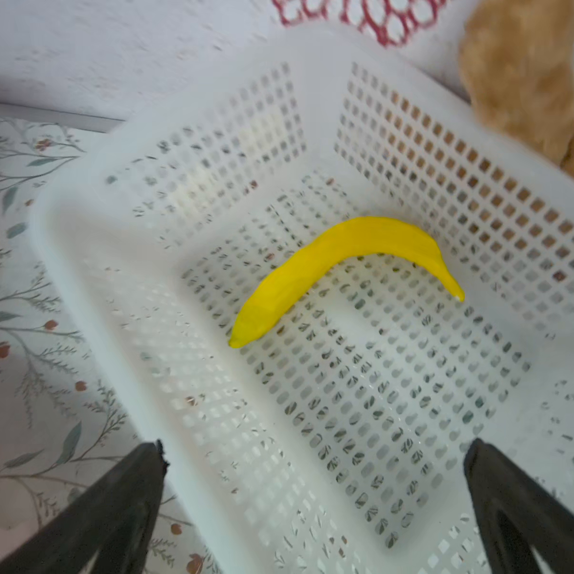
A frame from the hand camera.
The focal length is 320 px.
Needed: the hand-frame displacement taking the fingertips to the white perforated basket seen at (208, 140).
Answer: left 88 millimeters / up 67 millimeters / forward 210 millimeters
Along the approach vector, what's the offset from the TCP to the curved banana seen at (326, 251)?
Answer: 198 millimeters
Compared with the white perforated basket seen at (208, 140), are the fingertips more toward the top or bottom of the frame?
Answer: bottom
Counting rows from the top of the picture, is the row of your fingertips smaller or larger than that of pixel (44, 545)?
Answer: smaller
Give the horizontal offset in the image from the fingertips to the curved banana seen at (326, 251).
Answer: right 6 millimeters
